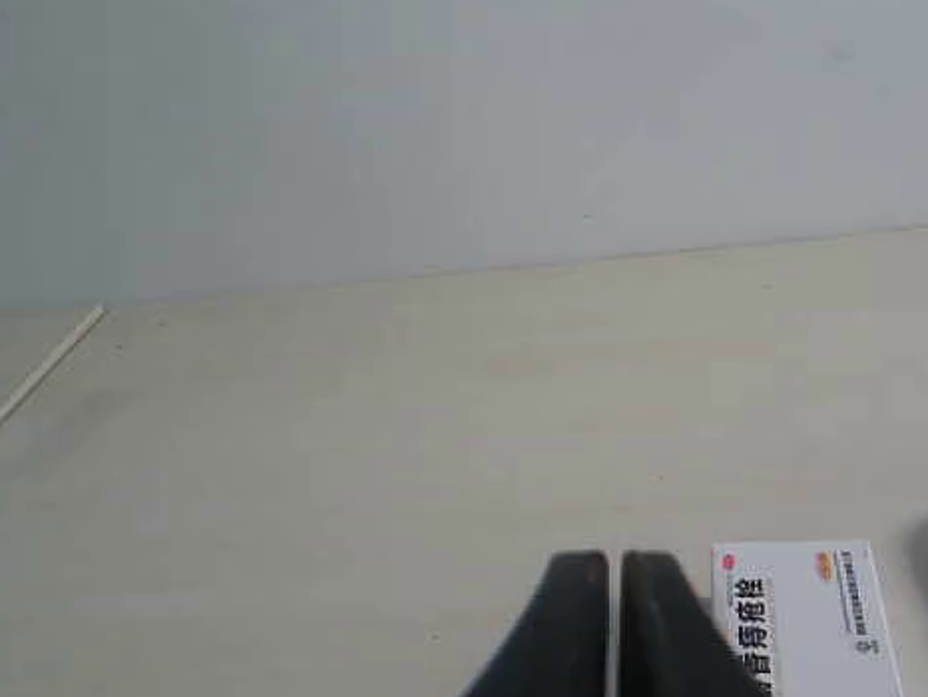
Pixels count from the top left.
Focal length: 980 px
Prompt: how much distance between gripper fingers and the medicine box seen at (815, 672)
In inches, please. Return JSON.
Response: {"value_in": 9.4}

